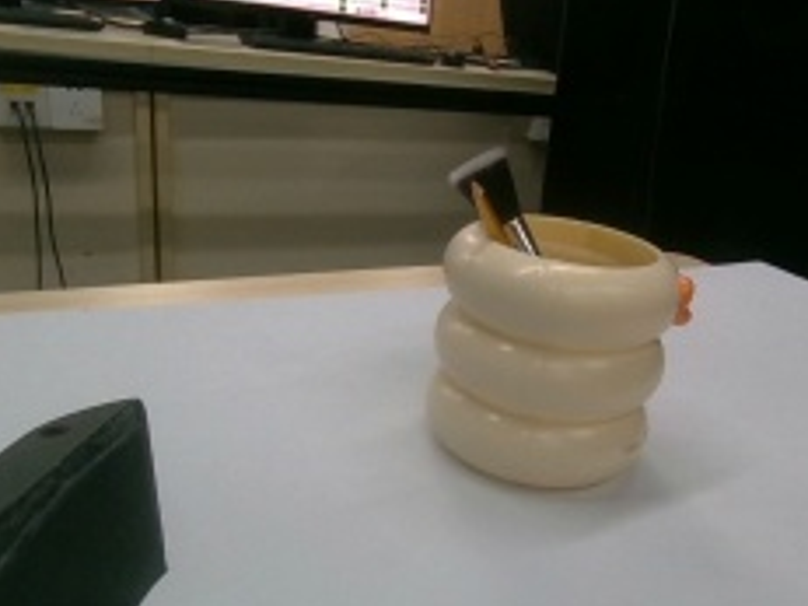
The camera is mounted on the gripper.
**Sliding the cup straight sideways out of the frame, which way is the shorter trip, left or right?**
Right

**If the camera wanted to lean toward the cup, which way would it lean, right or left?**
Right

